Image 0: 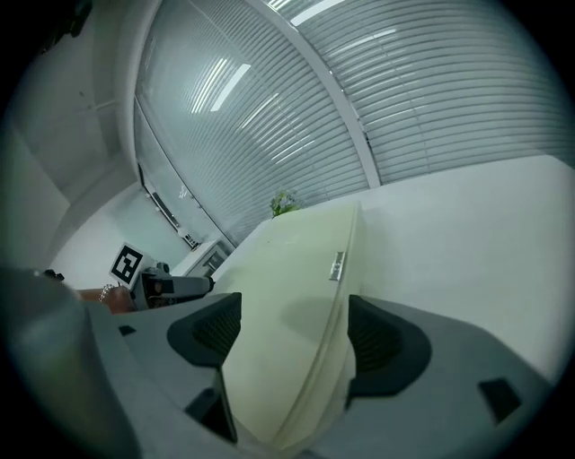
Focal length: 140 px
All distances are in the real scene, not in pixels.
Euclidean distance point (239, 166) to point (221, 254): 88 centimetres.
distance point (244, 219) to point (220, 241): 55 centimetres.
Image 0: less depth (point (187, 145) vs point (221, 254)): Point (187, 145).
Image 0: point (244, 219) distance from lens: 79 centimetres.
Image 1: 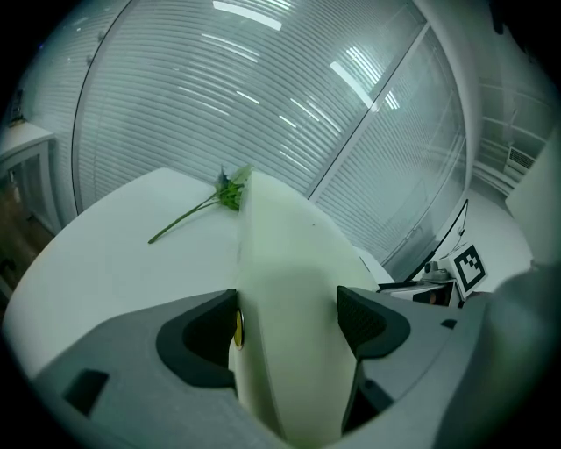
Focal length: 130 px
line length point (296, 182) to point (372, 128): 40 centimetres.
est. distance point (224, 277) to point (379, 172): 74 centimetres.
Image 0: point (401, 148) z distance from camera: 26 centimetres.
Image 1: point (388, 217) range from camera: 72 centimetres.
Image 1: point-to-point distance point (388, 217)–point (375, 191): 27 centimetres.
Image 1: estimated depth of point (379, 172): 53 centimetres.
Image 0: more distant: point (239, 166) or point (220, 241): Point (220, 241).
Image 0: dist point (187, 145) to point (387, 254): 101 centimetres.
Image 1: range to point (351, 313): 8 centimetres.
